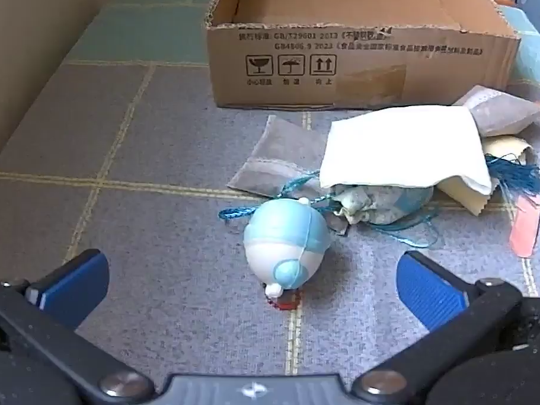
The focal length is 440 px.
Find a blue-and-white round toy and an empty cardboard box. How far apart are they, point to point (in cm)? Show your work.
Blue-and-white round toy: pixel (286, 246), depth ≈ 22.5 cm
Empty cardboard box: pixel (354, 72), depth ≈ 33.4 cm
Gap across the image ≈ 12.6 cm
Depth gap = 33.4 - 22.5 = 10.9 cm
Straight-line distance = √(gap across the image² + depth gap²) = √(12.6² + 10.9²) = 16.7 cm
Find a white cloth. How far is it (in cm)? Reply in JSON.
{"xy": [407, 146], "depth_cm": 26.6}
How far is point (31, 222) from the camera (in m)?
0.288
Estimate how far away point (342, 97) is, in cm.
35.3
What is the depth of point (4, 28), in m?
0.357
